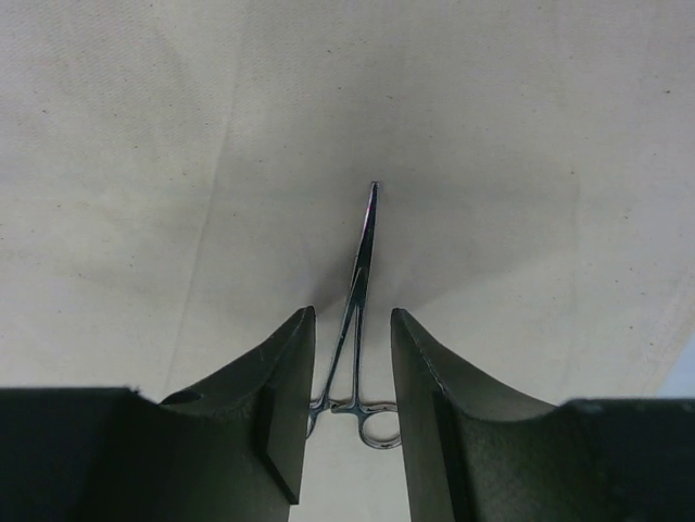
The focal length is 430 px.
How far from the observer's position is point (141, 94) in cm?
11.3

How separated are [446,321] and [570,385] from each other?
70 mm

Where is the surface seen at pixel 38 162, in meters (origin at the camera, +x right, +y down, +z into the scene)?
(-0.092, -0.030, 0.122)

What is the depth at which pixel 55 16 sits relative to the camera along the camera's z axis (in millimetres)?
103

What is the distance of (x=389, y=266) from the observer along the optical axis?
0.145 metres

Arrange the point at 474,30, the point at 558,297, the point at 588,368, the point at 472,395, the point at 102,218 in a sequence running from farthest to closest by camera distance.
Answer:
the point at 588,368 → the point at 558,297 → the point at 102,218 → the point at 474,30 → the point at 472,395

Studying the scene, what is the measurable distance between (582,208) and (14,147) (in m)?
0.171

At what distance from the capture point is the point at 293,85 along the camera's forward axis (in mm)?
113

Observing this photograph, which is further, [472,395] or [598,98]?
[598,98]

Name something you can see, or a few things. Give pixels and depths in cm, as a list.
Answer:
- forceps [361,272]: 14.6 cm

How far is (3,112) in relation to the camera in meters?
0.114

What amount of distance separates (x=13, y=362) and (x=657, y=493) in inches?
8.04

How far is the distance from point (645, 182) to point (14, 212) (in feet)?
0.643

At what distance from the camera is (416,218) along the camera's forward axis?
136mm

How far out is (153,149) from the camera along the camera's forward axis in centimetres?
12.1

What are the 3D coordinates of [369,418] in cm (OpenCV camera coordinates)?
(0.6, 6.6, 18.8)

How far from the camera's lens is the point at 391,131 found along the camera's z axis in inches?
4.74

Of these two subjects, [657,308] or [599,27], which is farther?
[657,308]
